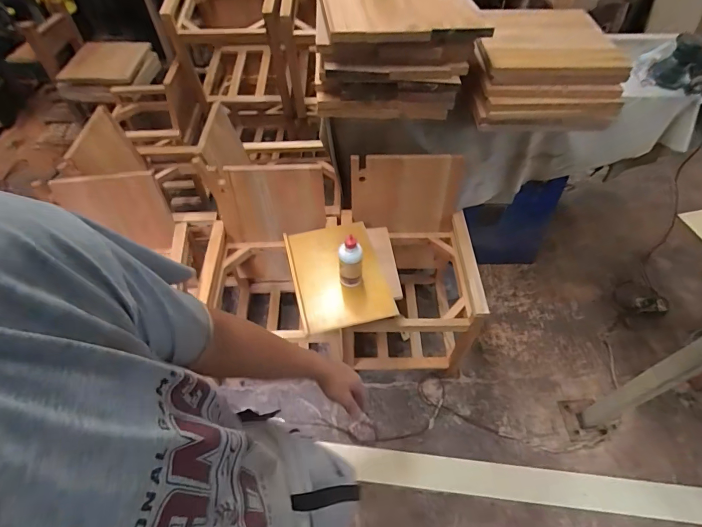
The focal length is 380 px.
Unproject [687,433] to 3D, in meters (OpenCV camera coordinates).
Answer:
(1.310, 0.660, 1.491)

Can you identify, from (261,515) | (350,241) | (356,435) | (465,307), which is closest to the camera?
(261,515)

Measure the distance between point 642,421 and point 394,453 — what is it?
3.162ft

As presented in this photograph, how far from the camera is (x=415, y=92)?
46.53 inches

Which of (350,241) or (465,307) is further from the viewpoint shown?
(465,307)

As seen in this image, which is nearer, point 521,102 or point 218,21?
point 521,102

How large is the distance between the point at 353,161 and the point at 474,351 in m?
0.992

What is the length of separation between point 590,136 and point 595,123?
0.313m

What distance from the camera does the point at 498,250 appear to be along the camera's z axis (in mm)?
1932

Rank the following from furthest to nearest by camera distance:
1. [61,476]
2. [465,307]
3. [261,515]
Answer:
[465,307] → [261,515] → [61,476]

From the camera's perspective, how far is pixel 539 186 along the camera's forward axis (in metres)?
1.626

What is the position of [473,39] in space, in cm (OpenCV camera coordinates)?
(34.9, -63.7, 109.1)

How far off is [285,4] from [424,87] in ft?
3.386

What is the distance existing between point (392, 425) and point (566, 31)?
5.169ft

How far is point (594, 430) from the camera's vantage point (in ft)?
4.825

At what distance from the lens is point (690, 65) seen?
1.411m

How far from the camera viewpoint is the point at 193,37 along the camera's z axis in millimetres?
1758

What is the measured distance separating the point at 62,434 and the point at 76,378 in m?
0.028

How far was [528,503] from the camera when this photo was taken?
4.340ft

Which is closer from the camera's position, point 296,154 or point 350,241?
point 350,241

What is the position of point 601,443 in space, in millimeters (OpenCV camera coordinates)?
(947, 679, 1451)

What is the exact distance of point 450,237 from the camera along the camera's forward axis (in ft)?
4.902

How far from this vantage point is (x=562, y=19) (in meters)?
1.391
